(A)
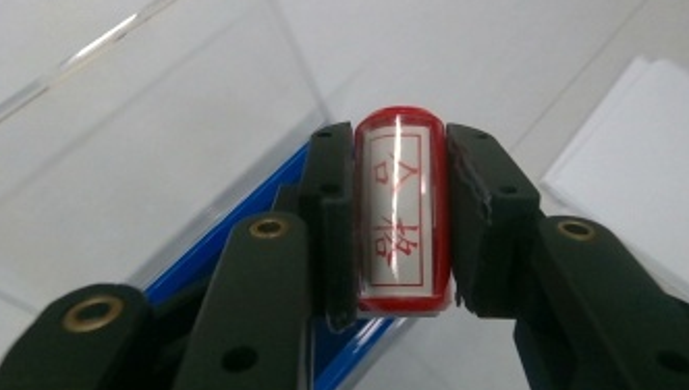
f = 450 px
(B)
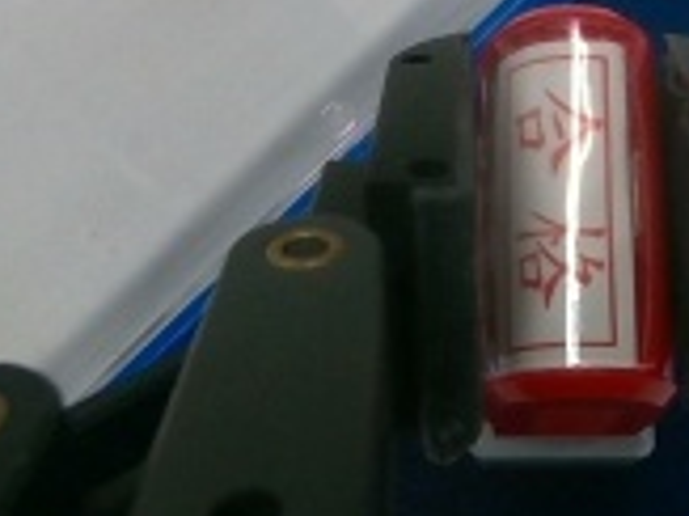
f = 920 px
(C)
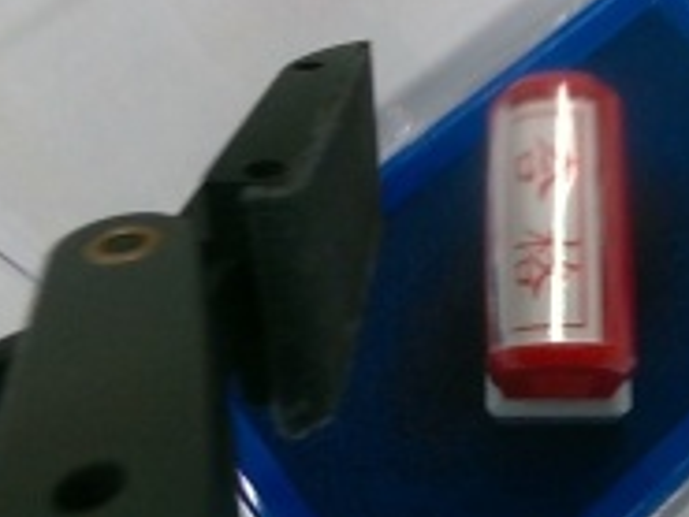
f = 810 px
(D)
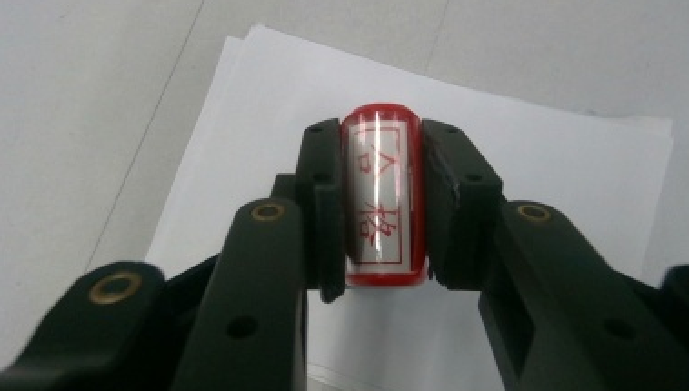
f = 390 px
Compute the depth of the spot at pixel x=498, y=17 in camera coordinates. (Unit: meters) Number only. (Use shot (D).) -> 0.141
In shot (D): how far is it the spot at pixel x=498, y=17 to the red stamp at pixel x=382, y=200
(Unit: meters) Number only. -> 0.090
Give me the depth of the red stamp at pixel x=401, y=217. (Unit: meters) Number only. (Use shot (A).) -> 0.101
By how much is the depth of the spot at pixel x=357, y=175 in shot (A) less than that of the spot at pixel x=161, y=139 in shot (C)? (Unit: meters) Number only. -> 0.088
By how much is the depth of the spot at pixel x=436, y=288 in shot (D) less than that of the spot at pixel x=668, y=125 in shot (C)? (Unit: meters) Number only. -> 0.030
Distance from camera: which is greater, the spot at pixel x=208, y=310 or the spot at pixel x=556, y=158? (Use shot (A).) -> spot at pixel x=556, y=158
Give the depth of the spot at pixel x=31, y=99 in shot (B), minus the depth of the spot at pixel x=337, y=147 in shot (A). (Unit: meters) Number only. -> 0.078
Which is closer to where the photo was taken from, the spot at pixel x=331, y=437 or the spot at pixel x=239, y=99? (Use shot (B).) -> spot at pixel x=331, y=437
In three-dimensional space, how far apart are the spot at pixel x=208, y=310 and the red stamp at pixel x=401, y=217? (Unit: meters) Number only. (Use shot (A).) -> 0.051
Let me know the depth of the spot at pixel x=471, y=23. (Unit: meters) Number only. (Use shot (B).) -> 0.166
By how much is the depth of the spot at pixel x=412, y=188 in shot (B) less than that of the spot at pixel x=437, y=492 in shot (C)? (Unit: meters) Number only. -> 0.062
